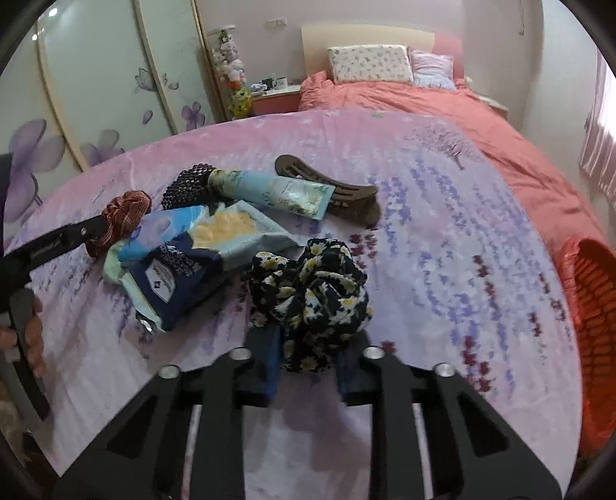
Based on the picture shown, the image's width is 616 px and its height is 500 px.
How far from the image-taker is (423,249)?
15.3 centimetres

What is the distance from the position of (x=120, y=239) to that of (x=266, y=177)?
15.6 centimetres

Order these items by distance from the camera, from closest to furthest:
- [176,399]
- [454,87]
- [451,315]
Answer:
[176,399] < [451,315] < [454,87]

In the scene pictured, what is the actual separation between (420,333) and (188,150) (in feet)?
1.274

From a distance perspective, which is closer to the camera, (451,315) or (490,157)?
(451,315)

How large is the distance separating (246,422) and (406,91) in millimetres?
1857

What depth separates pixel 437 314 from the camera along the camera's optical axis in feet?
0.402

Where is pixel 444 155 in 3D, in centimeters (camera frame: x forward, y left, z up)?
(23.4, -16.3, 11.3)

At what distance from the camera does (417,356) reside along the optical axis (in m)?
0.109

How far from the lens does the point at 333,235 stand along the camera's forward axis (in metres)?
0.170

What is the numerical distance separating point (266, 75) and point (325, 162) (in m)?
2.108

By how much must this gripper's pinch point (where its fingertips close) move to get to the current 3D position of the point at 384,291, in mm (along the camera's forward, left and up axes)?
(8, -45, 12)

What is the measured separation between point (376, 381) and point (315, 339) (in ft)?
0.099

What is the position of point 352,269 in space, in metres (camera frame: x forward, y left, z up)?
(0.108, -0.020, -0.009)

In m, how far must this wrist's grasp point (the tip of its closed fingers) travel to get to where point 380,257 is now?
0.062

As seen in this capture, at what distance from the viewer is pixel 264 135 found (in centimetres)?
30.7

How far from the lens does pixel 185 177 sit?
211 millimetres

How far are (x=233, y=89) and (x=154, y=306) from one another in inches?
86.51

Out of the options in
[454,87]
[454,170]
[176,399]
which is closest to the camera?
[176,399]

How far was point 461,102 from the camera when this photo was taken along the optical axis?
1179mm

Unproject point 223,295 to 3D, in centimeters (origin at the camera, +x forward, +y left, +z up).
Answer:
(14.7, 5.6, -3.0)

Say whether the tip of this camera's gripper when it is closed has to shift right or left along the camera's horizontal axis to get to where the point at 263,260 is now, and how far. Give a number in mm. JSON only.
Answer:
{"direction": "left", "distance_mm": 23}

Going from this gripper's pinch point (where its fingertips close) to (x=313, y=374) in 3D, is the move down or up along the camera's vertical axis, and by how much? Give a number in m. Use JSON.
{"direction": "down", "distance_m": 0.028}

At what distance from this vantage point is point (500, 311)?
0.114 meters

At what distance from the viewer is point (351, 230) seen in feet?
0.561

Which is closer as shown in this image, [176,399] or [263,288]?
[176,399]
